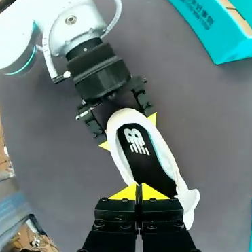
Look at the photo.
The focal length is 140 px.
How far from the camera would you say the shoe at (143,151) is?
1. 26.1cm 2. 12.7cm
1
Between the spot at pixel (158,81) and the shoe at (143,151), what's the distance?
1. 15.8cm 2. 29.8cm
1
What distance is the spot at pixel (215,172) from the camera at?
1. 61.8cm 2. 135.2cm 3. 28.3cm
3
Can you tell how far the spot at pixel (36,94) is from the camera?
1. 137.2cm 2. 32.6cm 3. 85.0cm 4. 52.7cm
2
